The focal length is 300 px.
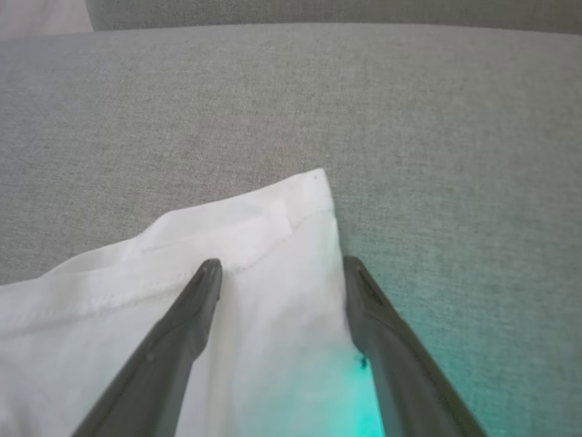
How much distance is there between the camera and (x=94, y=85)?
0.502ft

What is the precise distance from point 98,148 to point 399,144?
0.133 metres

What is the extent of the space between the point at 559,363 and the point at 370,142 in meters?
0.098

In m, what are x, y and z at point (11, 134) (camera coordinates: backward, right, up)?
(-0.147, -0.144, 0.044)

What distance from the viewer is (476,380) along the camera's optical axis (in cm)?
9.1

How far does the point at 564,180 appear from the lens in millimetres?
114

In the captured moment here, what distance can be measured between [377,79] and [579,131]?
3.20 inches

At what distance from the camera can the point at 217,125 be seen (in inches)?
5.27

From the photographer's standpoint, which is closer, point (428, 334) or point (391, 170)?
point (428, 334)

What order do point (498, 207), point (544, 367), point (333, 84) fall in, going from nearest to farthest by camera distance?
point (544, 367) → point (498, 207) → point (333, 84)

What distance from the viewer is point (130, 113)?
0.142 meters

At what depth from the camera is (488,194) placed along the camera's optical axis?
0.372 feet

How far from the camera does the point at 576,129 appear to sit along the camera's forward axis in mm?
121

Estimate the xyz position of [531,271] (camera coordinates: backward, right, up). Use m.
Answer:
(-0.102, 0.081, -0.018)

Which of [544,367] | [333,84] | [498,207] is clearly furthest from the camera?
[333,84]

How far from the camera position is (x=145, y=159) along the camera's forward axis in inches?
5.13

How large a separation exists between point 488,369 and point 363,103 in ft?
0.356

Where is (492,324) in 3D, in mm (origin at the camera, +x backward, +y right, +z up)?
(-97, 66, -34)

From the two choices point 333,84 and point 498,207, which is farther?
point 333,84

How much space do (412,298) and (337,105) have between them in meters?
0.084

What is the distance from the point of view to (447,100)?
129mm

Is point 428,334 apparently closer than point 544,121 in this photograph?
Yes
